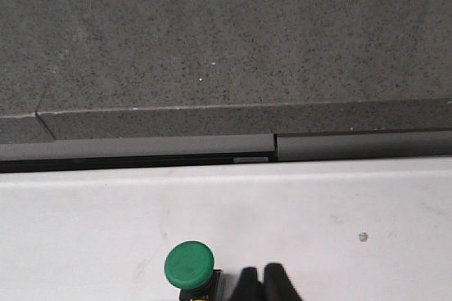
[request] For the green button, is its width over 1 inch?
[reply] Yes
